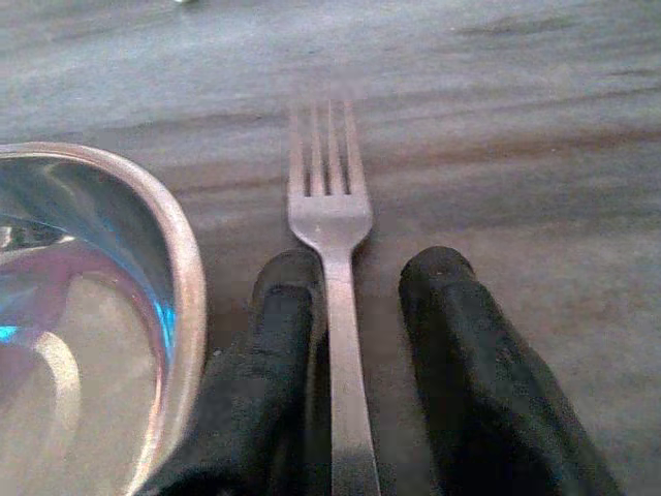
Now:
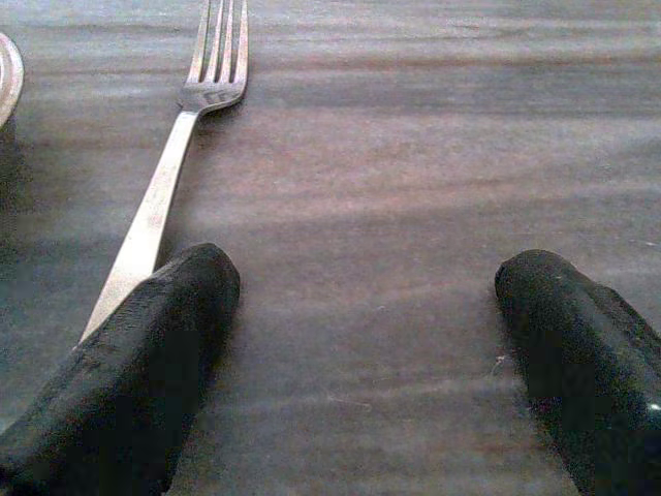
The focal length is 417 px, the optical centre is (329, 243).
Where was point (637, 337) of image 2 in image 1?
on the gripper
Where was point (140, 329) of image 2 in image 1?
on the gripper
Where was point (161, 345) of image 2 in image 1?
on the gripper
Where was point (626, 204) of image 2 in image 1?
out of view
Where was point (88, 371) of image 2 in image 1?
on the gripper
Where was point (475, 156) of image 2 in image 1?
out of view
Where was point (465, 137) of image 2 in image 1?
out of view
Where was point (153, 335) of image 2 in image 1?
on the gripper
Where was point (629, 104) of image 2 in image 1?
out of view
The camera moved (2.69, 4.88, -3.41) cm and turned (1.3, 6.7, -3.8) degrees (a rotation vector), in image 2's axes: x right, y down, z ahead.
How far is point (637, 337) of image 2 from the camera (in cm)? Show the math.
Same point in image 1: it moves with the camera, so can't triangulate
Estimated depth ≈ 6.5 cm
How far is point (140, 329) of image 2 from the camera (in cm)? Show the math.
Same point in image 1: it moves with the camera, so can't triangulate
Estimated depth ≈ 6.3 cm
